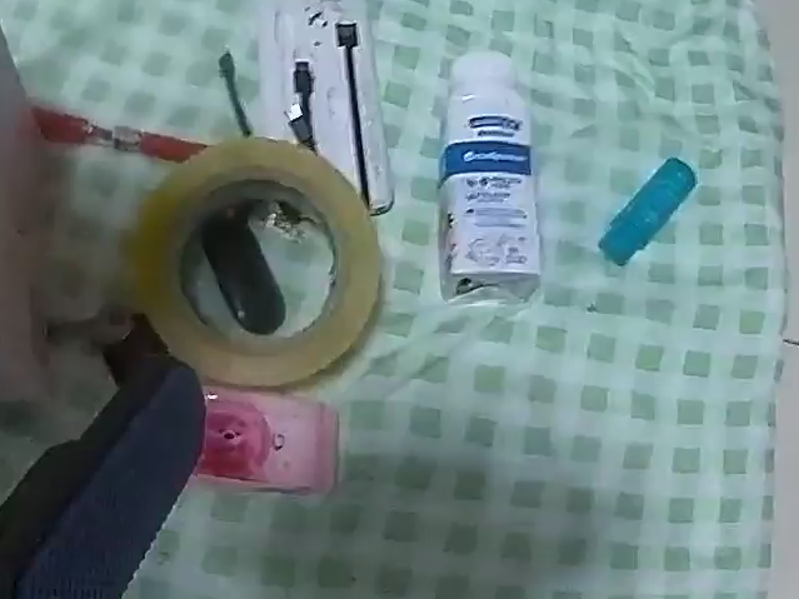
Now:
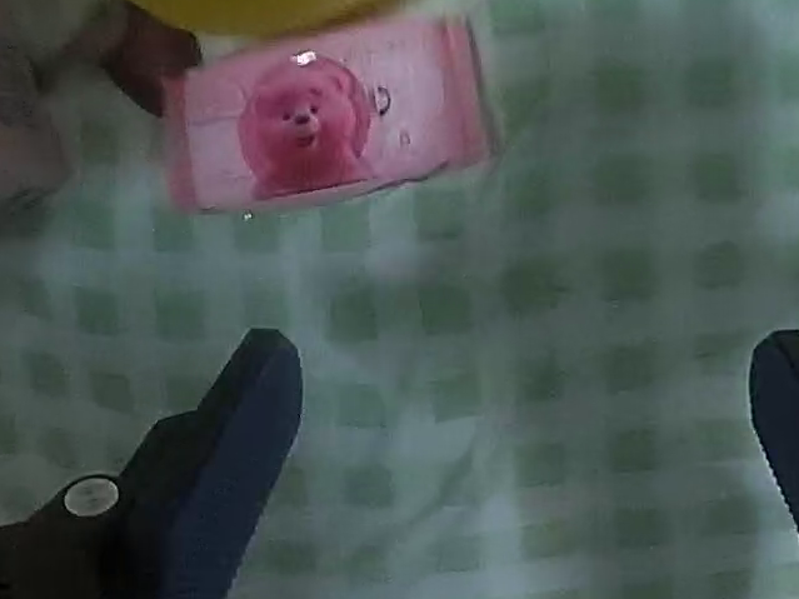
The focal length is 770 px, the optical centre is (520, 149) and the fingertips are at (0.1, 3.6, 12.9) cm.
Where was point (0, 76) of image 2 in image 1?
[36, 326]
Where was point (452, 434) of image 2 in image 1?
out of view
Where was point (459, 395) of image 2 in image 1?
out of view
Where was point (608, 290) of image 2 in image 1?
[380, 586]
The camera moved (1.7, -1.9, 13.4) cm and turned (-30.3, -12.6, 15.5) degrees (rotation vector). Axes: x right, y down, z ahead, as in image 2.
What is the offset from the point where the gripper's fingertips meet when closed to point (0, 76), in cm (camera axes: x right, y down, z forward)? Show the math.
Same point in image 1: (36, 326)
Lens distortion: significant, but it mostly cancels in the depth
Corrected for the turn = (36, 326) rotated by (30.3, 12.6, -15.5) degrees = (256, 6)
Parallax in x = 256 - 0 = 256 px
Pixels from centre = 256 - 520 = -264 px
Depth = (focal length · move right - pixels from centre · move ahead) / parallax = (770 · 1.7 - (-264) · 13.4) / 256 = (1309 - (-3537.6)) / 256 = 4846.6 / 256 = 18.9 cm
Right of the camera ≈ -15.3 cm
Down from the camera ≈ -2.1 cm
From the fingertips = (right, down, depth) - fingertips = (-15.3, -2.1, 18.9) - (0.1, 3.6, 12.9) = (-15.4, -5.7, 6.0) cm
Between the fingers? no
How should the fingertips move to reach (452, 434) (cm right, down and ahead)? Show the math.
Same point in image 1: out of view, so can't triangulate
Depth by eye ≈ 18.6 cm
Right of the camera ≈ -1.7 cm
Down from the camera ≈ 7.3 cm
From the fingertips = (right, down, depth) - fingertips = (-1.7, 7.3, 18.6) - (0.1, 3.6, 12.9) = (-1.8, 3.7, 5.7) cm
Between the fingers? no
